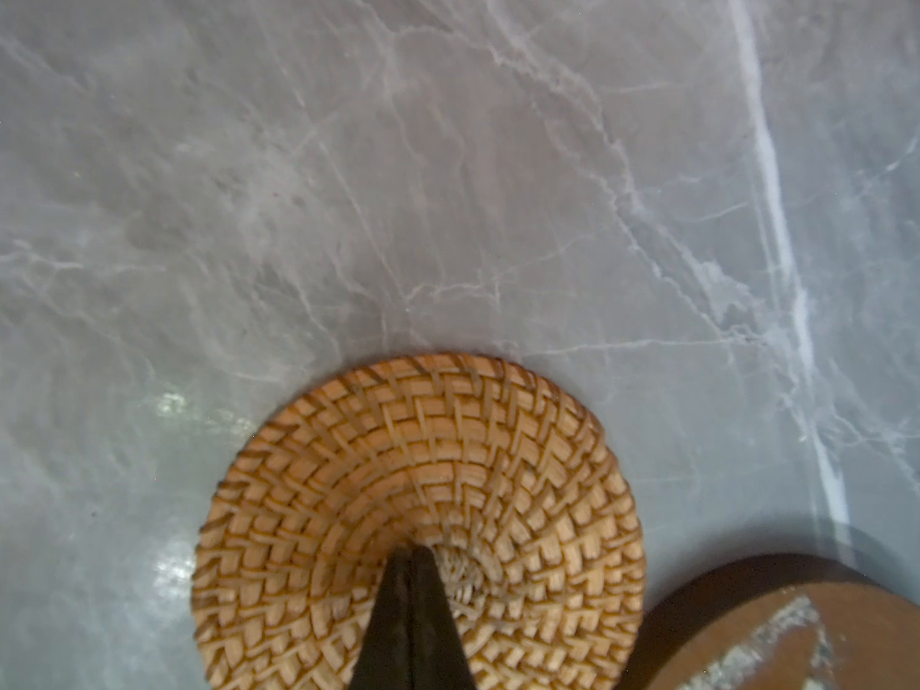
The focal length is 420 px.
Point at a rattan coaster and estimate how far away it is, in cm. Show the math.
Position in the image: (445, 453)
Edges: (201, 533), (640, 533)
Apparent span = 640 − 201 = 439 px
Actual span ≈ 10.3 cm
Distance = focal length × actual span ÷ apparent span = 420 × 10.3 ÷ 439 = 9.9 cm
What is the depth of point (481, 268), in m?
0.097
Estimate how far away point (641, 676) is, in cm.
10.1
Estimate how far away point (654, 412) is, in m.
0.104
